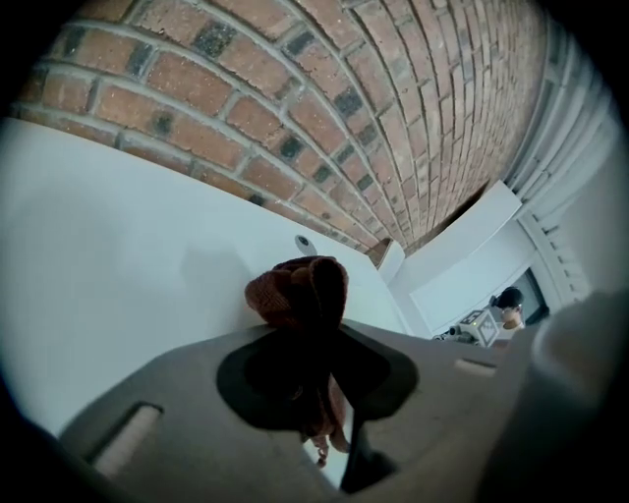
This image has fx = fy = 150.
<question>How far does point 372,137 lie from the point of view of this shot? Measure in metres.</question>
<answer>Approximately 0.237 metres.</answer>
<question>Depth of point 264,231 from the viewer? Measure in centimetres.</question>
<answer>Approximately 22.9 centimetres.</answer>
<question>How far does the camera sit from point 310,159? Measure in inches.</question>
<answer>Approximately 9.4 inches.</answer>
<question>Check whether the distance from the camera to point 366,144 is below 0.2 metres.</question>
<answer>No.</answer>
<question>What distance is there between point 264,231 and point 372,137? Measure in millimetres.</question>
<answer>Approximately 270 millimetres.</answer>
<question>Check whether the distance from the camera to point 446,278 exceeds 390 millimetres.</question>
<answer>Yes.</answer>
